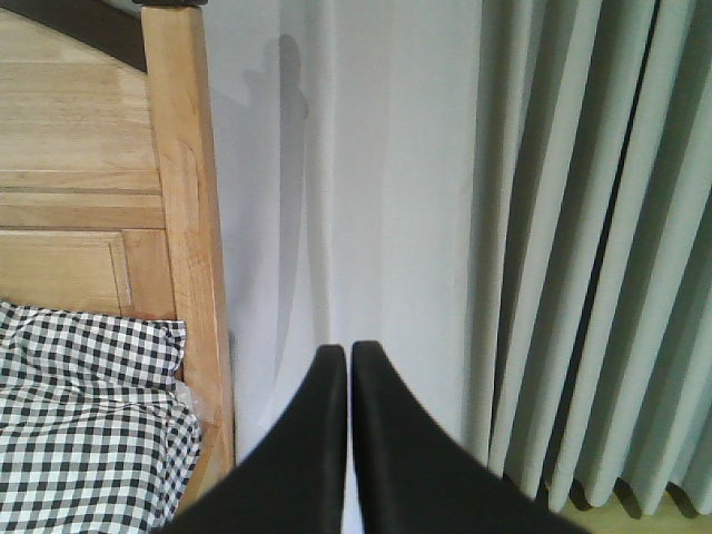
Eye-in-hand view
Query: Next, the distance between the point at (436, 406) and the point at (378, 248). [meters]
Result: 0.297
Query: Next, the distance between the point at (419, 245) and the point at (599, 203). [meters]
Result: 0.325
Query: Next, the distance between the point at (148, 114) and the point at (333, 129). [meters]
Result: 0.251
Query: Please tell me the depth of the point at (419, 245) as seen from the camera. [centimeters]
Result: 88.6
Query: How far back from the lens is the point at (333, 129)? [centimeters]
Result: 80.0
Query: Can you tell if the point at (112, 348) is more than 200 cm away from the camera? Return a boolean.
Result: False
